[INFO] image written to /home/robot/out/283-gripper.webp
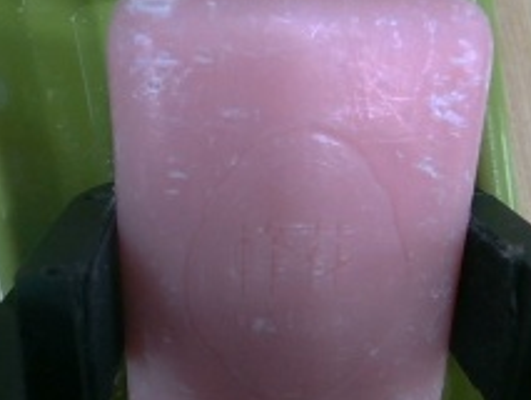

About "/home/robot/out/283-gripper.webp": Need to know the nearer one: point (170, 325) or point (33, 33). Closer: point (170, 325)
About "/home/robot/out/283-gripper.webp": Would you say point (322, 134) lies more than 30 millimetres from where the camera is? Yes.
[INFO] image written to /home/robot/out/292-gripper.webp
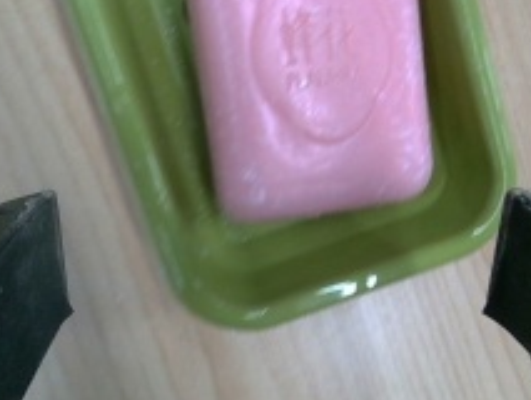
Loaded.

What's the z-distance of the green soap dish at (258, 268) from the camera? I'd estimate 137 millimetres.
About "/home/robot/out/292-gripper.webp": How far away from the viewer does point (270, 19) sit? About 115 millimetres.
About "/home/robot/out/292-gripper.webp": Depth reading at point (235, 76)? Close to 116 millimetres.
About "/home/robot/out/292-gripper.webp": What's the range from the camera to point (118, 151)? Roughly 154 millimetres.
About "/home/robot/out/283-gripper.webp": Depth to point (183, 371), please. Estimated at 72 millimetres.
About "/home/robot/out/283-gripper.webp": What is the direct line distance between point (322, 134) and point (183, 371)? Roughly 37 millimetres.
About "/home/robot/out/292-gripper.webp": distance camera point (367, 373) 172 millimetres from the camera.
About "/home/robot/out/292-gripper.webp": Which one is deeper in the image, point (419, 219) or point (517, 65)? point (517, 65)
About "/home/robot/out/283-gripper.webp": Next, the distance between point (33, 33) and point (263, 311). approx 69 millimetres
